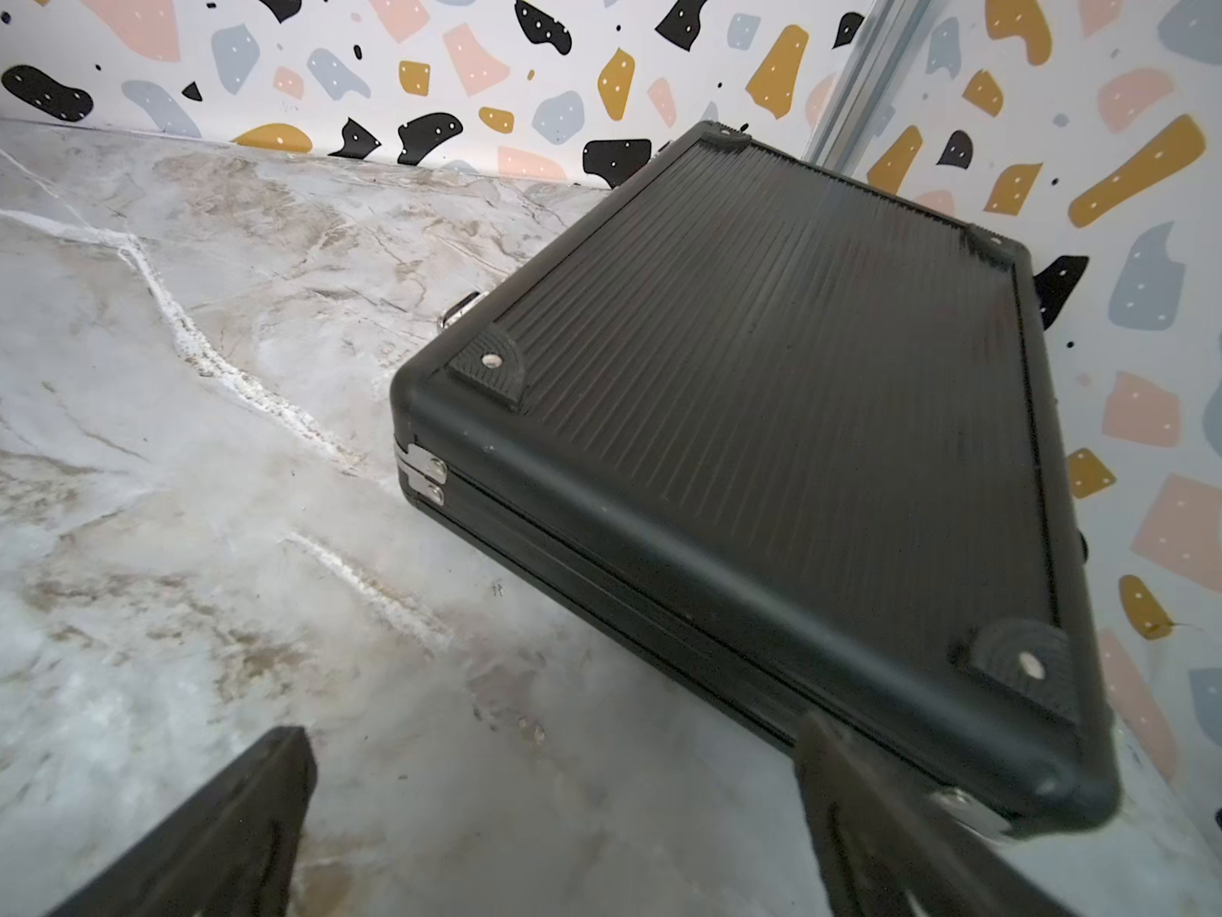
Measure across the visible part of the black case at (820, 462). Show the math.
Real size ≈ 19.3 cm
Edge pixels: (458, 319), (1080, 566)
Size in pixels = √((1080 - 458)² + (566 - 319)²) = 669 px
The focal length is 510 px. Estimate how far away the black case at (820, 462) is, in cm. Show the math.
Distance = focal length · real size / size in pixels = 510 · 19.3 / 669 = 14.7 cm
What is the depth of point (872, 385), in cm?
18.1
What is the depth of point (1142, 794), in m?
0.175
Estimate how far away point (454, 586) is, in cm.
17.8
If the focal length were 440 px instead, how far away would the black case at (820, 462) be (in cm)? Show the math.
Distance = focal length · real size / size in pixels = 440 · 19.3 / 669 = 12.7 cm
